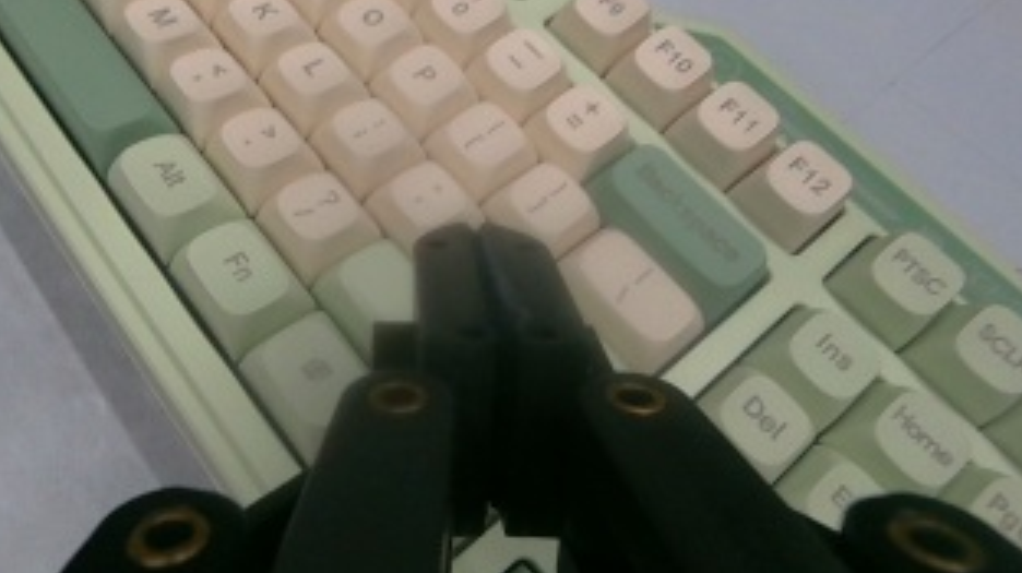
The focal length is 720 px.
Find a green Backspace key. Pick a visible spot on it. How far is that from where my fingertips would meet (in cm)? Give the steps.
Where the fingertips would meet: at (470, 306), depth ≈ 11.2 cm
Green Backspace key: at (676, 221), depth ≈ 13.8 cm
Ahead = object depth − fingertip depth = 13.8 − 11.2 = 2.6 cm
Right of the fingertips ≈ 4.2 cm
Down from the fingertips ≈ -1.5 cm
Total distance = √(ahead² + right² + down²) = √(2.6² + 4.2² + (-1.5)²) = 5.2 cm
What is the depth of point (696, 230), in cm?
13.7
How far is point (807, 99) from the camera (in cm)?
16.7
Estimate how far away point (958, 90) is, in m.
0.228
